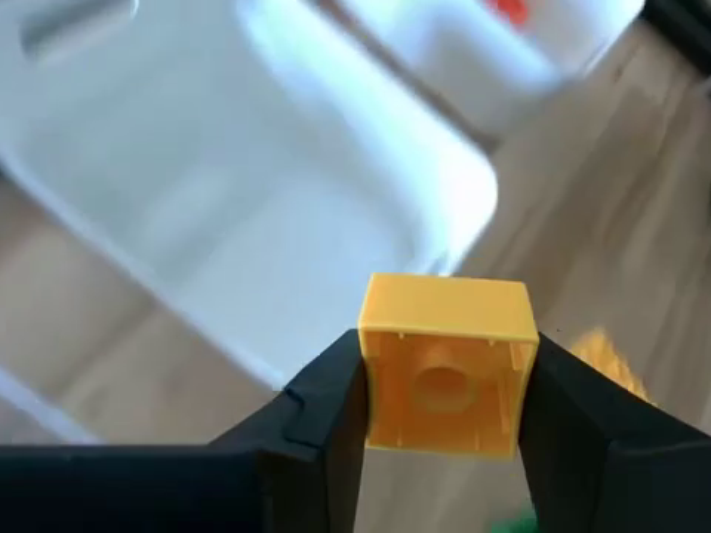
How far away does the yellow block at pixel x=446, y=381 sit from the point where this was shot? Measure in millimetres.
89 mm

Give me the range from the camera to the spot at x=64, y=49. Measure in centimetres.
22.0 cm

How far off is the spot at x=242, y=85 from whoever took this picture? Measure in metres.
0.287 m

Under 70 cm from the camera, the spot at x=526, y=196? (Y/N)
Y

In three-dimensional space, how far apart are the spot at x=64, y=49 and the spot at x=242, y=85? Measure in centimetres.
9.1 cm

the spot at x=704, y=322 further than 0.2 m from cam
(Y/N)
Y

